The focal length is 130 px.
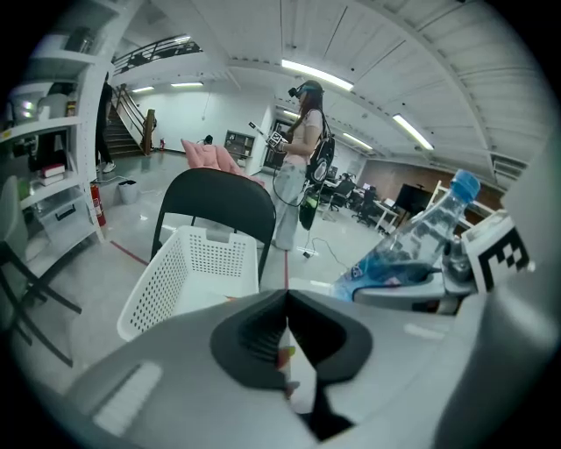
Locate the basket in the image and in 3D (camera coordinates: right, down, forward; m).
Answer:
[188, 272], at (-0.371, 0.184, 0.427)

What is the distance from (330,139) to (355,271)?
1.105 meters

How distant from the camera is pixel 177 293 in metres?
0.334

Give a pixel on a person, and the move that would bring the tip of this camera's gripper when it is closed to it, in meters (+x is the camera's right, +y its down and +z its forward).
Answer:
[298,159], offset (0.095, -0.564, 0.856)

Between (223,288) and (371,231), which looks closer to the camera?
(223,288)

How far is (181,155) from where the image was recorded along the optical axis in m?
3.375

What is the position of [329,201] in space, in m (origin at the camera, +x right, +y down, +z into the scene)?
(0.908, -0.483, 2.641)

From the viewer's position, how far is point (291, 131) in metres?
0.947

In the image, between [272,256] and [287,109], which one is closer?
[272,256]

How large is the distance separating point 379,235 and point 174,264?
4291mm

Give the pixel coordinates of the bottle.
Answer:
[412,248]

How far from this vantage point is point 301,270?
50.26 inches

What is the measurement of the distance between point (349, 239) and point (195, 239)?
97.45 inches

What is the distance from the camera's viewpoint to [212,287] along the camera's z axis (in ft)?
1.413

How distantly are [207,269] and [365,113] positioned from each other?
4.439 metres

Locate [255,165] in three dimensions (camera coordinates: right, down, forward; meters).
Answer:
(-1.040, -2.077, 4.340)

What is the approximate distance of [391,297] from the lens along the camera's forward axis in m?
0.099

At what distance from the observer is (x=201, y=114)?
9.673 ft

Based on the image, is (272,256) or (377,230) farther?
(377,230)

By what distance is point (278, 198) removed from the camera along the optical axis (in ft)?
3.645
